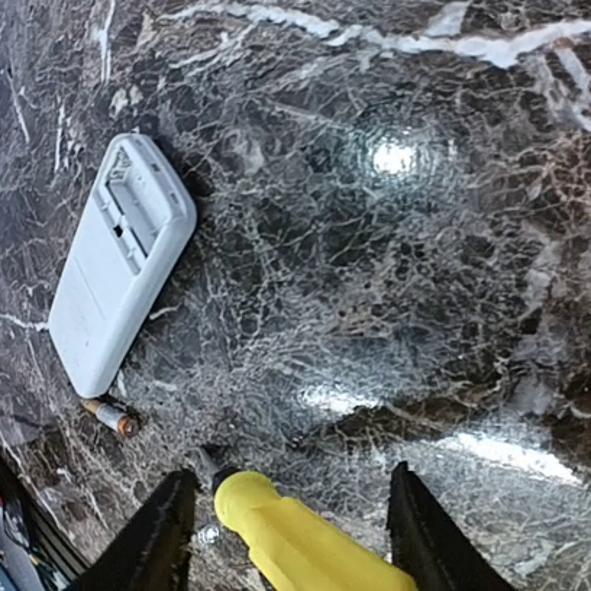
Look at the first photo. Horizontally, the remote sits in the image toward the left.
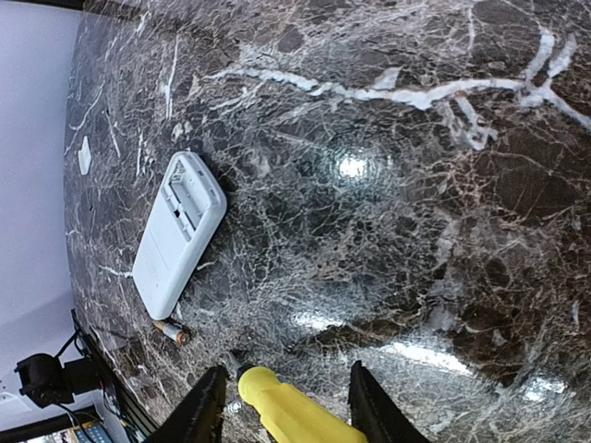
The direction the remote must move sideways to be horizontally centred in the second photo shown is right.
